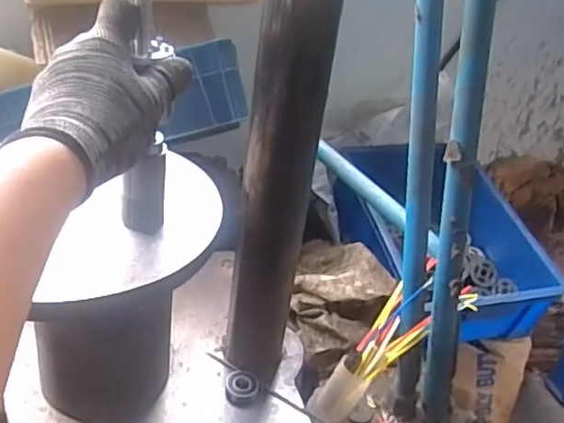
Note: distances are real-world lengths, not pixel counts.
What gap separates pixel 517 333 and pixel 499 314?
7.4cm

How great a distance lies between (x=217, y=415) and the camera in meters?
0.596

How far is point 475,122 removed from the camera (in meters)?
0.546

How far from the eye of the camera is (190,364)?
644mm

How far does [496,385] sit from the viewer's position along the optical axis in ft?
3.626

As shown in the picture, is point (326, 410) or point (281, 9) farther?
point (326, 410)

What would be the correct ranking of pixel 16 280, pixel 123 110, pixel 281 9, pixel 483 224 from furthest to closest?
pixel 483 224 > pixel 281 9 > pixel 123 110 > pixel 16 280

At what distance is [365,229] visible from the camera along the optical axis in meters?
1.144

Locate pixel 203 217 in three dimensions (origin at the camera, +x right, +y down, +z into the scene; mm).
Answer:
(-71, 6, 527)

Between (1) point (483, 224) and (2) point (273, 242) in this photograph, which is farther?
(1) point (483, 224)

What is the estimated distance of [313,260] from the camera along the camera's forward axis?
102.6 cm

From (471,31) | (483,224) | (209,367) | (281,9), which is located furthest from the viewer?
(483,224)

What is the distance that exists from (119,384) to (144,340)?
0.051 m

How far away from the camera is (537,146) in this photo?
4.901ft

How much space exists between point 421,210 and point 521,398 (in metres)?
0.761

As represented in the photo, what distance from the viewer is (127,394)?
0.579 metres

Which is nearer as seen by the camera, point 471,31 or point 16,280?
point 16,280

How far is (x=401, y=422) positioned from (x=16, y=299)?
21.98 inches

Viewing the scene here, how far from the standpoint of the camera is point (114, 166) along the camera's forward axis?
0.353 meters

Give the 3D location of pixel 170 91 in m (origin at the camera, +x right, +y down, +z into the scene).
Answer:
(-0.077, -0.084, 0.406)

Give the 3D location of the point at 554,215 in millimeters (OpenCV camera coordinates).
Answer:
(678, 8, 1518)

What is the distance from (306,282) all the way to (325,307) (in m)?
0.044

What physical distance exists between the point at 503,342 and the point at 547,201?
55.8cm
